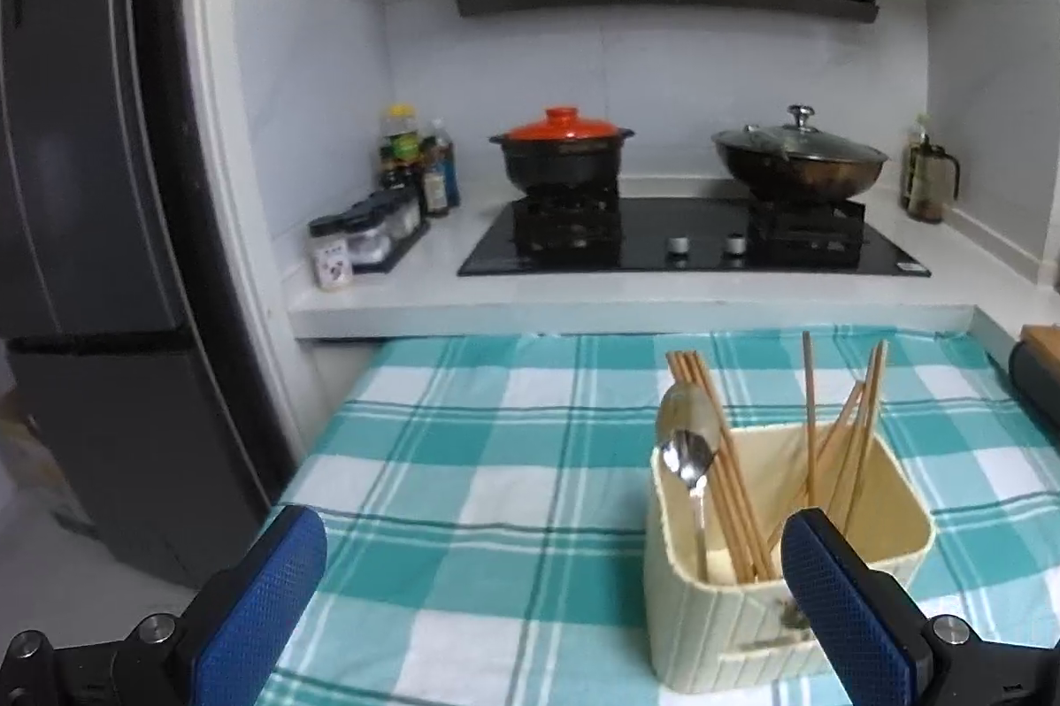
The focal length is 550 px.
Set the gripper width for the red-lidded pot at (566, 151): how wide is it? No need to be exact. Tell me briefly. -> 20 cm wide.
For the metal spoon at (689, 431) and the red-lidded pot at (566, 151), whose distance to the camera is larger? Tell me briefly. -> Looks like the red-lidded pot.
